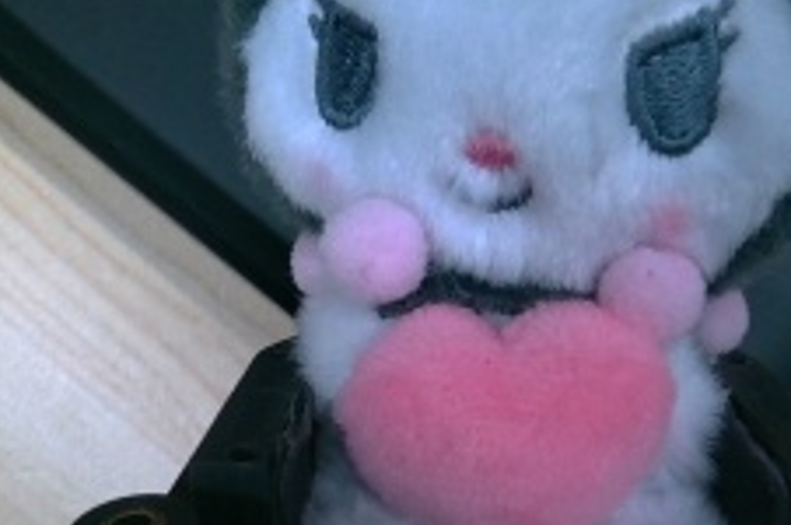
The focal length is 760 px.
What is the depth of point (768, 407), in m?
0.083
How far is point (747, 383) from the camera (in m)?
0.091
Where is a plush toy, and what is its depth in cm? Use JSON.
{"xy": [558, 124], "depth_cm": 6.1}
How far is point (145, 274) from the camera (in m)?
0.175
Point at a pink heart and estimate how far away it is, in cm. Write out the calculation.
Pixel: (502, 421)
Opposite edges: (380, 344), (635, 483)
Size in pixels = sqrt((635 - 380)^2 + (483 - 344)^2) = 290 px
Real size ≈ 2.4 cm
Distance = focal length * real size / size in pixels = 760 * 2.4 / 290 = 6.3 cm
